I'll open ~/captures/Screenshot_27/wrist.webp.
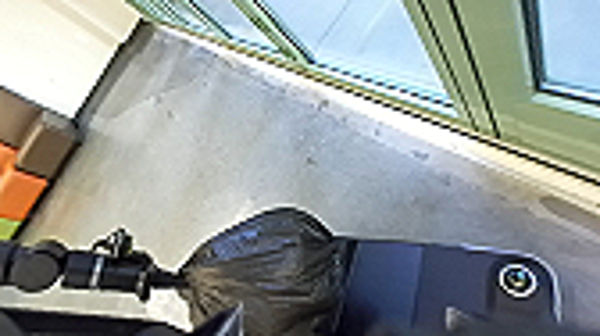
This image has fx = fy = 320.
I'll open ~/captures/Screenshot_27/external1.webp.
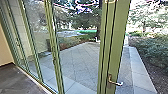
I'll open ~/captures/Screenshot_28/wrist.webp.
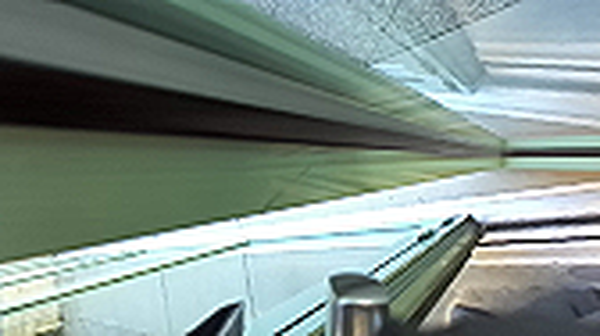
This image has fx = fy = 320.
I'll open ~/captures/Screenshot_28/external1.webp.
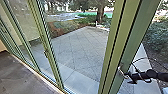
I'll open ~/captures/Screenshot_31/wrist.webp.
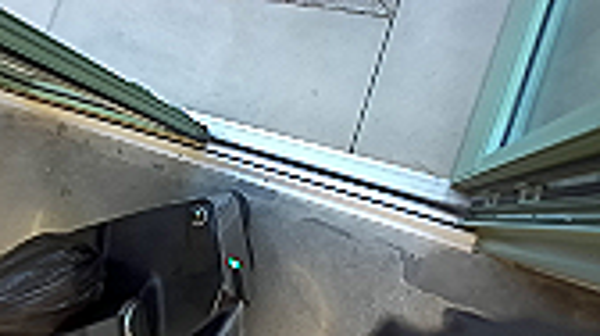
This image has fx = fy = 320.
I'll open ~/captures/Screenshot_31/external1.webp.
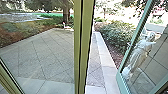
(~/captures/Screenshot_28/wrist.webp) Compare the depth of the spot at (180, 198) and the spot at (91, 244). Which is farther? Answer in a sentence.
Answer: Comparing the spot at (180, 198) with the spot at (91, 244), the object at greater depth is the spot at (180, 198).
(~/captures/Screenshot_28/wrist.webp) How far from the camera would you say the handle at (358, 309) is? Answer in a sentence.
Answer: The distance from the camera to the handle at (358, 309) is 4.6in.
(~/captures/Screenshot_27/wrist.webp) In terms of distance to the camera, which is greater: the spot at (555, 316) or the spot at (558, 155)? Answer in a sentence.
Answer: Of the two, the spot at (555, 316) and the spot at (558, 155), the farther is the spot at (558, 155).
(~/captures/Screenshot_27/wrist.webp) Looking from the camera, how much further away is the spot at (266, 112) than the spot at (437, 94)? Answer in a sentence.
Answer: Relative to the spot at (437, 94), the spot at (266, 112) is further back by 24.0in.
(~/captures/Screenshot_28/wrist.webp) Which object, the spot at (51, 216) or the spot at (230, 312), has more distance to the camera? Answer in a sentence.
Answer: Of the spot at (51, 216) and the spot at (230, 312), the one farther from the camera is the spot at (230, 312).
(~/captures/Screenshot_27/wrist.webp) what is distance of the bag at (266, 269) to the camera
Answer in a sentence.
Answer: Along the camera's viewing axis, the bag at (266, 269) is 22.8in out.
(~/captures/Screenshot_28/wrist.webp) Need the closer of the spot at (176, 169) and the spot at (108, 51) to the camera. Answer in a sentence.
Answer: Looking at the spot at (176, 169) and the spot at (108, 51), what sits nearer the lens is the spot at (108, 51).
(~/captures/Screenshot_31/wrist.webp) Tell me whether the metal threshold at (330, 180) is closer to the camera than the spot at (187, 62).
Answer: Yes
